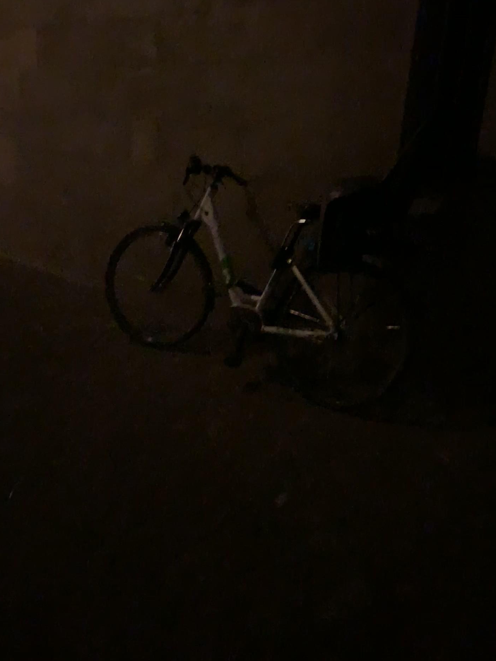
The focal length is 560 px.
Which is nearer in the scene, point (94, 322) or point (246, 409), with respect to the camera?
point (246, 409)

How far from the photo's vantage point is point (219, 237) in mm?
3359

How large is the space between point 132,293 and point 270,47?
72.3 inches

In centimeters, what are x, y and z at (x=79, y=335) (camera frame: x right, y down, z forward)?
(-101, 3, 338)

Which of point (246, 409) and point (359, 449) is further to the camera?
point (246, 409)

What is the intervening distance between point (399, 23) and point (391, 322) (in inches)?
53.0

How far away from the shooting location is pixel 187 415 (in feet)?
8.52

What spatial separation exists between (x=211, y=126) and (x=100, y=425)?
6.04ft

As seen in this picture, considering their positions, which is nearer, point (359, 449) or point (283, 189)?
point (359, 449)

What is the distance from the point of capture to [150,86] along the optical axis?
137 inches

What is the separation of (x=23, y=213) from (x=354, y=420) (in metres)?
3.41

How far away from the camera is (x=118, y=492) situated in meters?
2.09

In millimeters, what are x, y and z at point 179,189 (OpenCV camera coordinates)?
(-428, -883, 3527)

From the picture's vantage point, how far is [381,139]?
2704 mm

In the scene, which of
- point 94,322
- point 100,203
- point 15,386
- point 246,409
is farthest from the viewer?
point 100,203

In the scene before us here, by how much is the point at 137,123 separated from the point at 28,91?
1211 mm

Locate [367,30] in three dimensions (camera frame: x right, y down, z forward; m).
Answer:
(0.56, -1.39, 2.60)

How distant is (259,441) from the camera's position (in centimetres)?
242

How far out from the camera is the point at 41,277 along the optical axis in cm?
444

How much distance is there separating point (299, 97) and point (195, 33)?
81 cm

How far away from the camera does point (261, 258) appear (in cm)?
331

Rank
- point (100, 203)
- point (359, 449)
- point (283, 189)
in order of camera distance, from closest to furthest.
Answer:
1. point (359, 449)
2. point (283, 189)
3. point (100, 203)

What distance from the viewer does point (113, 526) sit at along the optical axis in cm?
193
